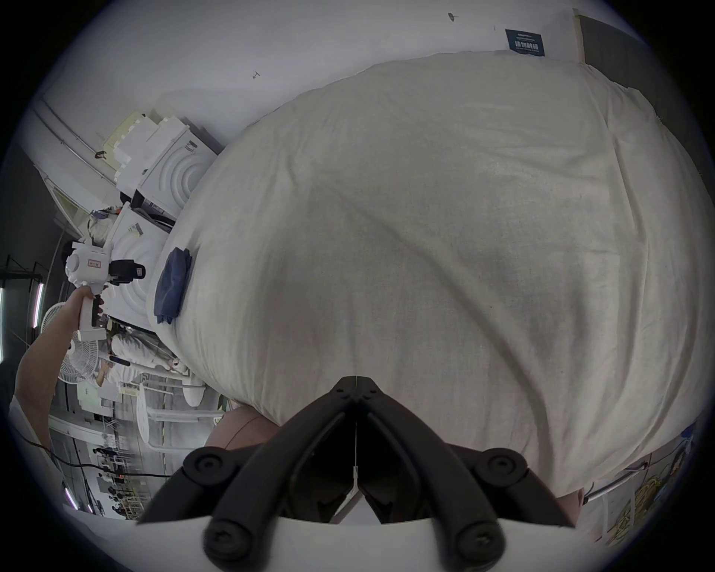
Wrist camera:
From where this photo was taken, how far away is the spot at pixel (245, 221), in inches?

13.8 inches

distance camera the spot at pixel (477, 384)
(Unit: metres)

0.127 metres

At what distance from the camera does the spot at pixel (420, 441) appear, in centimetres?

5.3 centimetres

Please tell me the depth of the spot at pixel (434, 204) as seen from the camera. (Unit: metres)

0.194 metres

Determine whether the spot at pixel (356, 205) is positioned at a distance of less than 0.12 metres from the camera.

no

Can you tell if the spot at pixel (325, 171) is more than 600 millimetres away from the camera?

no

